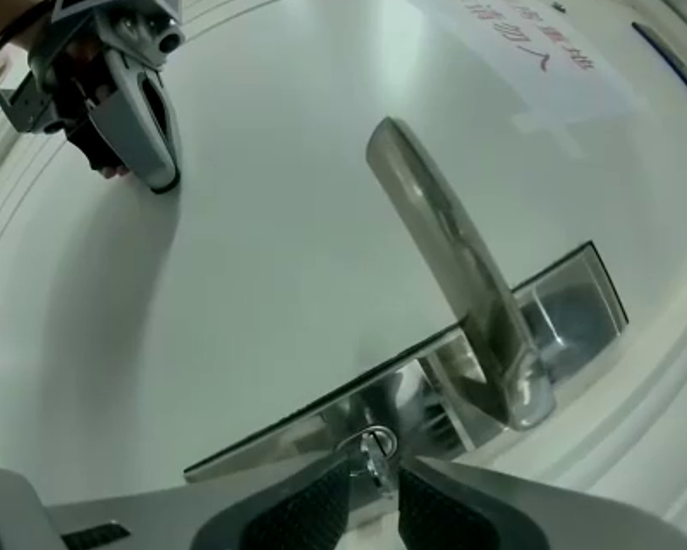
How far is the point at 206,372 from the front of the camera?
0.155 m

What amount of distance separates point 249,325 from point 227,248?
56 mm

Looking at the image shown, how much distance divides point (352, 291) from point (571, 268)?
0.144 m

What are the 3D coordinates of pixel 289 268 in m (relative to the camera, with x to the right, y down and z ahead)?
(-0.034, -0.004, 0.165)

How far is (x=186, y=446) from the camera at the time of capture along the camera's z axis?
144mm

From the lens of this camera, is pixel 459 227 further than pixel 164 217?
No

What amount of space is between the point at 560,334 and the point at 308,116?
23.4cm

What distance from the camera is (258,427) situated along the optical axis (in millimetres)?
141

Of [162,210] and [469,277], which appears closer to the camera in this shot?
[469,277]

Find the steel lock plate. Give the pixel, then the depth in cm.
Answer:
[557, 313], 12.6 cm

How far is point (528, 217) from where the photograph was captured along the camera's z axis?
0.497 feet

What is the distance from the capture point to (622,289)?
12.3 cm

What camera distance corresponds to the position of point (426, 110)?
183mm

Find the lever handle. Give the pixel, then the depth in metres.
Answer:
[455, 275], 0.091 metres

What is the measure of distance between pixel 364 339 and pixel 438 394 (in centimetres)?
5.3

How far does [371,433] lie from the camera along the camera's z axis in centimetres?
12.2

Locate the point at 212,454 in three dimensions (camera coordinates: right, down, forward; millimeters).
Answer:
(-92, 113, 139)

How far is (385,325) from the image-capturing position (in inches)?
5.79

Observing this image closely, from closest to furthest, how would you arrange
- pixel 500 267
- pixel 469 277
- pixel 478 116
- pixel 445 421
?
pixel 469 277 → pixel 445 421 → pixel 500 267 → pixel 478 116

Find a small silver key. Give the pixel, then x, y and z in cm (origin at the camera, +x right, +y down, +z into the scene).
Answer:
[375, 449], at (1.5, 9.5, 12.0)
